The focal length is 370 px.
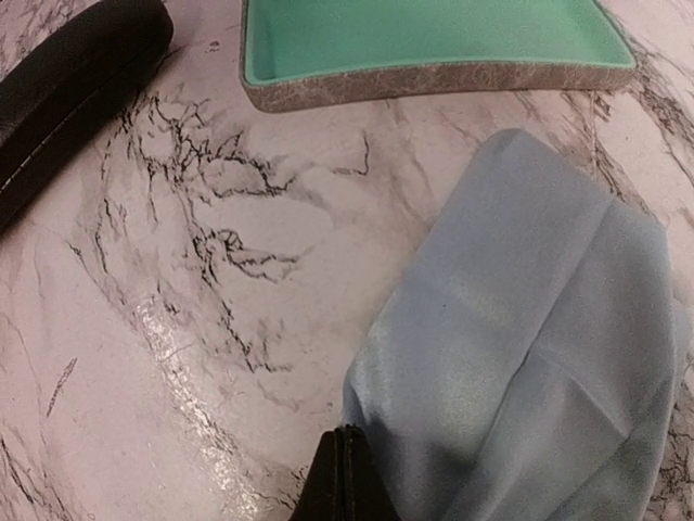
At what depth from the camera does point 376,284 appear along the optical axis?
108mm

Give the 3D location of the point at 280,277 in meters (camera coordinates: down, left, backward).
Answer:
(0.006, 0.017, -0.111)

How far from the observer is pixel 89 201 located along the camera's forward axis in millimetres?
125

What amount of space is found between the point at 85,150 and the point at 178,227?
0.068 metres

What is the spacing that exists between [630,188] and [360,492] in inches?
5.35

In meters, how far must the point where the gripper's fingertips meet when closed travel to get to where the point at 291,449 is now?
0.015

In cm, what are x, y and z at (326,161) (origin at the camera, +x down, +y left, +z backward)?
(-3.2, 0.4, -12.0)

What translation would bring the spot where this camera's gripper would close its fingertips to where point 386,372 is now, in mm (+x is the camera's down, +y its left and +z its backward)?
(-20, -12, -6)

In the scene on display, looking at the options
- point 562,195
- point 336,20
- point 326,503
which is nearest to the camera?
point 326,503

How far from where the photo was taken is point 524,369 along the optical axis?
0.311 ft

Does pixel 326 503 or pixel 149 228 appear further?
pixel 149 228

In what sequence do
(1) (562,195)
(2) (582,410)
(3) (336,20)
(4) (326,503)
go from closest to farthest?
(4) (326,503)
(2) (582,410)
(1) (562,195)
(3) (336,20)

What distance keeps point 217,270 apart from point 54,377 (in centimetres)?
7.9

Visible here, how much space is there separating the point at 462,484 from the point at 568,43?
0.582 feet

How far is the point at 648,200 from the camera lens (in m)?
0.108

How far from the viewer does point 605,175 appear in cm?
11.2

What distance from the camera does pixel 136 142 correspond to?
130mm

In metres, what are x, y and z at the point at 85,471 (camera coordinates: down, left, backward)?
(0.076, 0.090, -0.097)

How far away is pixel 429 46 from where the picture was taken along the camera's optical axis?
0.129 meters

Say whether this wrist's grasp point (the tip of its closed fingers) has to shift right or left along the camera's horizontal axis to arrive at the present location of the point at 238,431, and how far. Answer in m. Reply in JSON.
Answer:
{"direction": "left", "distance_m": 0.030}

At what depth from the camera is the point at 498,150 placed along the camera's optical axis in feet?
0.380

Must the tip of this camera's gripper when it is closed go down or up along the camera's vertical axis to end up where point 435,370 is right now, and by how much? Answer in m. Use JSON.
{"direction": "up", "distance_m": 0.021}

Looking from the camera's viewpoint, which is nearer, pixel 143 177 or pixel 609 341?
pixel 609 341

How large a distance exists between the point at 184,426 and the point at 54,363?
0.060 metres

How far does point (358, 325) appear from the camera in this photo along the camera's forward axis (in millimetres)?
105

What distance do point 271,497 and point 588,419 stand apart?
97mm
